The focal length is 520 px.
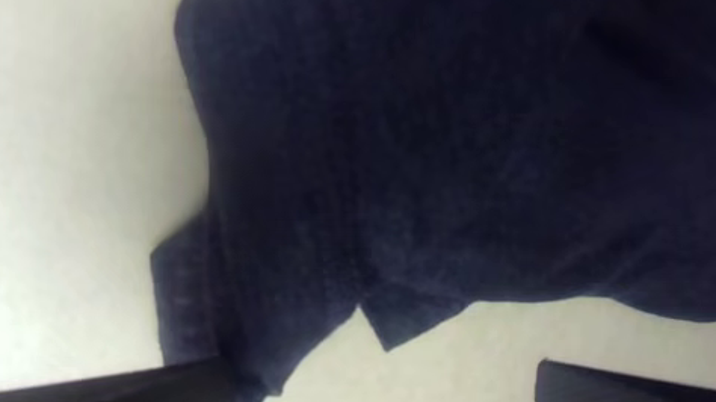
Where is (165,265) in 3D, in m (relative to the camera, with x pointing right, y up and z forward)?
(-0.045, -0.014, 0.115)

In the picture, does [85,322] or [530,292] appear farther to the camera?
[530,292]

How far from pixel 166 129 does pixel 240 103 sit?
2.1cm

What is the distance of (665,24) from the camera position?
16.5 centimetres

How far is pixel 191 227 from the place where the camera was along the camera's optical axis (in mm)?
119

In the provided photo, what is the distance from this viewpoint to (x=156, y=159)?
113mm

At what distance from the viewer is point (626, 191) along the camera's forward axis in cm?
17.1

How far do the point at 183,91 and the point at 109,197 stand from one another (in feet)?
0.096

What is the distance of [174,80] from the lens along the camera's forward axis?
111mm

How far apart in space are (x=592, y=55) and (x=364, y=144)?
0.093 metres

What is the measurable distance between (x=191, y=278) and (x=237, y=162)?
0.030 m

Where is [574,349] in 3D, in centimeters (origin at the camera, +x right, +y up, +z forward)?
(8.9, -6.1, 19.6)

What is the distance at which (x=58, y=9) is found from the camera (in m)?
0.096

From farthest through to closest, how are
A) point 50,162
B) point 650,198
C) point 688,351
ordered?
1. point 688,351
2. point 650,198
3. point 50,162

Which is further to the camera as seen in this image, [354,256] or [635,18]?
[635,18]

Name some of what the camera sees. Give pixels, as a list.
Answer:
- shirt (540, 112)

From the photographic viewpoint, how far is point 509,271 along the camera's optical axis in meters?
0.148

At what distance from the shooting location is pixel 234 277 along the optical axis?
110 millimetres
